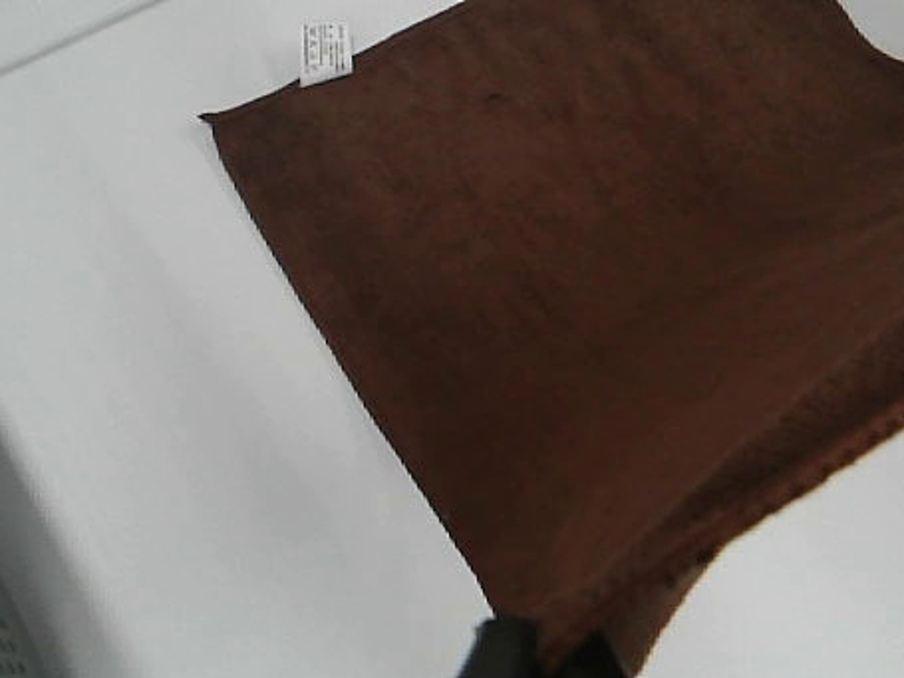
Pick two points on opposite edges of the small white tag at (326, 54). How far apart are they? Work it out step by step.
Real size ≈ 2.7 cm
Edge pixels: (301, 54), (352, 54)
Size in pixels = 352 − 301 = 51 px
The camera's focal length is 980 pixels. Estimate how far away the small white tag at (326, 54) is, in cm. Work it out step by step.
Distance = focal length × real size ÷ size in pixels = 980 × 2.7 ÷ 51 = 51.9 cm
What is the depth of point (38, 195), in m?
0.490
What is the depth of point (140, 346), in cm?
47.4
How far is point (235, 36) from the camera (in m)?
0.517
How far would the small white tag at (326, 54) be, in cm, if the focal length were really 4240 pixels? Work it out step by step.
Distance = focal length × real size ÷ size in pixels = 4240 × 2.7 ÷ 51 = 224.5 cm
